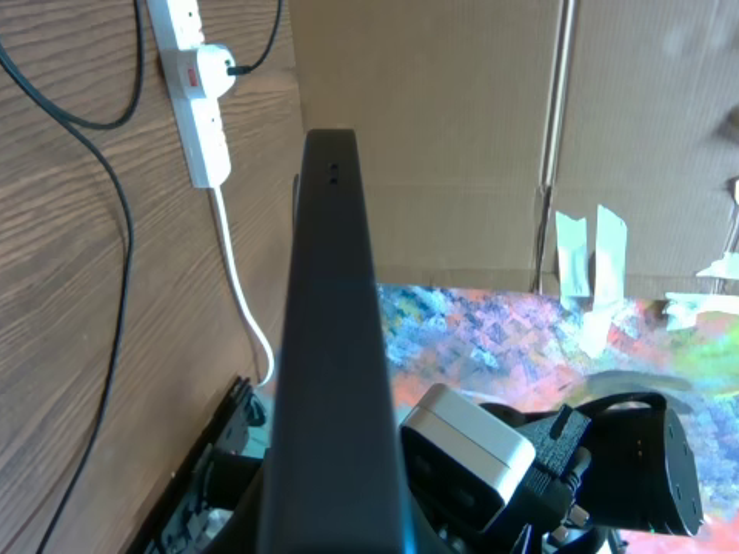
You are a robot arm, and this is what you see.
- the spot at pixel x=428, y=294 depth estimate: 1067 millimetres.
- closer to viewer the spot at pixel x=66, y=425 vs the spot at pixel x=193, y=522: The spot at pixel x=193, y=522.
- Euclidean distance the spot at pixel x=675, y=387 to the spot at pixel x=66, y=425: 1107 millimetres.
